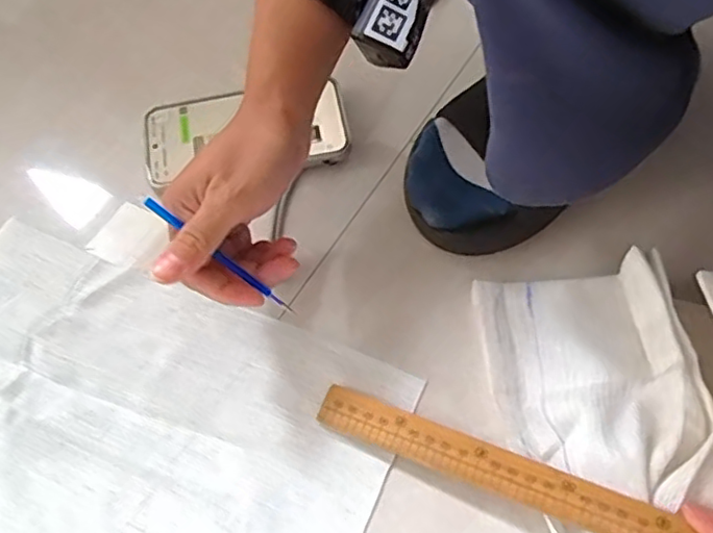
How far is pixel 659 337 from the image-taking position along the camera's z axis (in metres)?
0.376

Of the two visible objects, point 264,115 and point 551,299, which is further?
point 551,299

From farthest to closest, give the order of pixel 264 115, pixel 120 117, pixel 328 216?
pixel 120 117
pixel 328 216
pixel 264 115

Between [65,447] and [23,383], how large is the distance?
0.052 metres

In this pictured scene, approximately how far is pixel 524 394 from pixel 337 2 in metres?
0.260

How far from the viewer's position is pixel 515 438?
38.6 cm

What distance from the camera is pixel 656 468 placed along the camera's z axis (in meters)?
0.357

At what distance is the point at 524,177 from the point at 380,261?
15.4 centimetres

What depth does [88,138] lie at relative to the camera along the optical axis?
50.1 cm

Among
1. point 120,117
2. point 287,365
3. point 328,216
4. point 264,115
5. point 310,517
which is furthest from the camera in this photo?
point 120,117

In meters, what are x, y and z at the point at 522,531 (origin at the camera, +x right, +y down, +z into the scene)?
(0.098, 0.156, 0.377)

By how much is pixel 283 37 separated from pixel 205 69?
21.5cm

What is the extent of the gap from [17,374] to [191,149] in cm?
19.7

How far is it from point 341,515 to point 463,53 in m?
0.368

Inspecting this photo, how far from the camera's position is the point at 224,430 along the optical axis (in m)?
0.399

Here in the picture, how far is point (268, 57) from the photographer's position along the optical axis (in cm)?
34.5

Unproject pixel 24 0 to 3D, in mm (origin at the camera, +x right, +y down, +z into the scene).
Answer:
(-767, -615, 1456)

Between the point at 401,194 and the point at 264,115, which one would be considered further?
the point at 401,194

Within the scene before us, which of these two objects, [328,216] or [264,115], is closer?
[264,115]

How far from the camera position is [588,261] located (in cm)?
44.5

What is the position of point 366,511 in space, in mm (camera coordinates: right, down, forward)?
(6, 146, 380)

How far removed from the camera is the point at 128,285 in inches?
17.29

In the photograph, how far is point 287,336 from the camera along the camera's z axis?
16.76 inches
